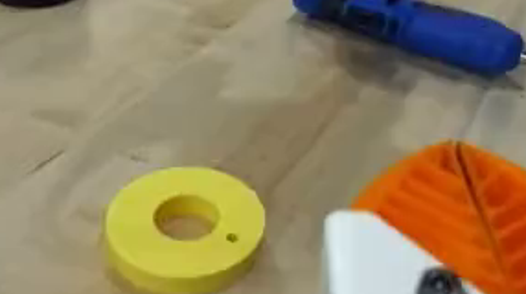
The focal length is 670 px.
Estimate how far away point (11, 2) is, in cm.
58.0
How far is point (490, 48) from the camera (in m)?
0.537
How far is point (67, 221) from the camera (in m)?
0.381
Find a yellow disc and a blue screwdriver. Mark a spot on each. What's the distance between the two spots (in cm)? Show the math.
Yellow disc: at (166, 267), depth ≈ 34.2 cm
Blue screwdriver: at (457, 37), depth ≈ 54.5 cm
Gap across the image ≈ 24.6 cm
Depth gap = 54.5 - 34.2 = 20.3 cm
Total distance = sqrt(gap across the image^2 + depth gap^2) = sqrt(24.6^2 + 20.3^2) = 31.9 cm
